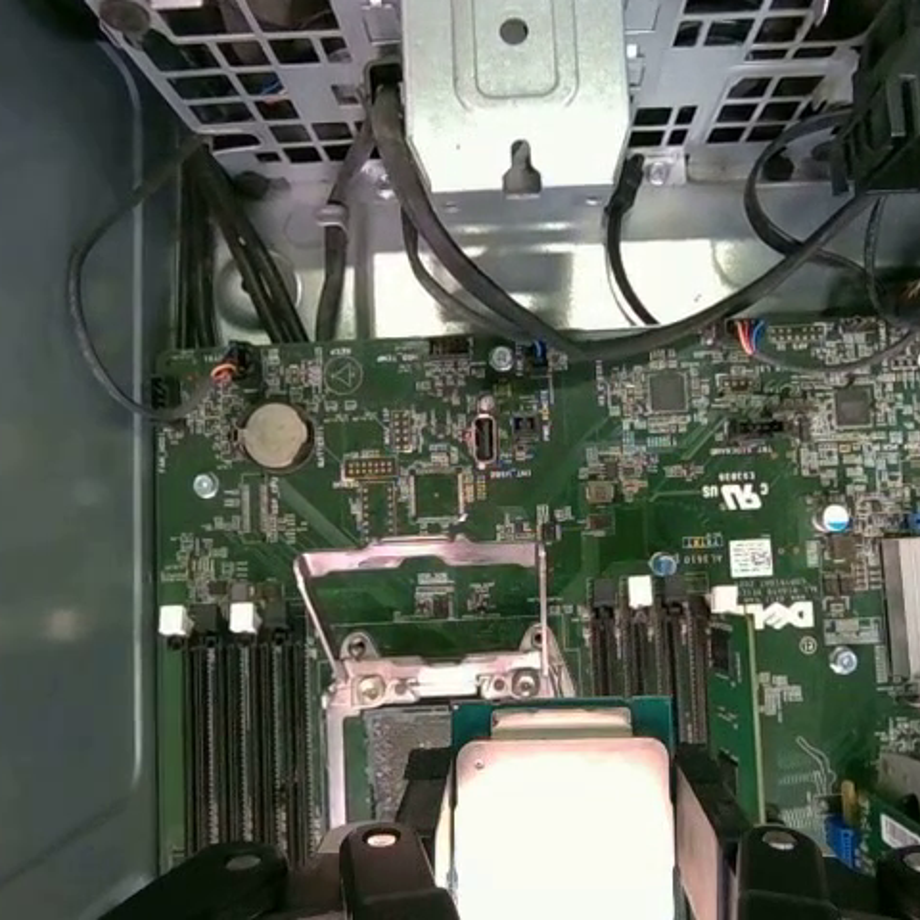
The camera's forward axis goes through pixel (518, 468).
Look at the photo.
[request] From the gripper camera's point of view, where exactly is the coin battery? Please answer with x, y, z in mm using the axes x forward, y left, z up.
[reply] (234, 76, 12)
